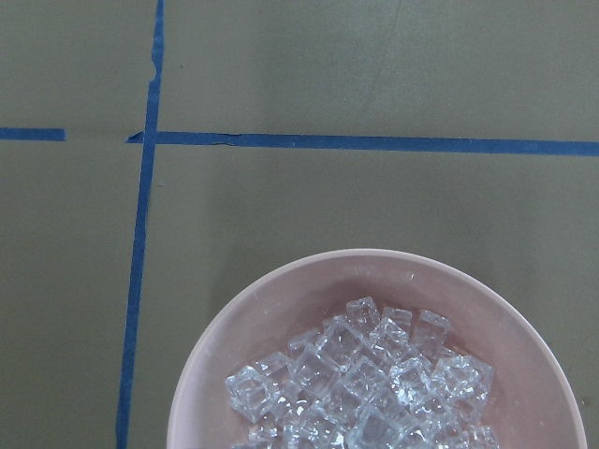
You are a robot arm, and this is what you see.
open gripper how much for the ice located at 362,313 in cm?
2.0 centimetres.

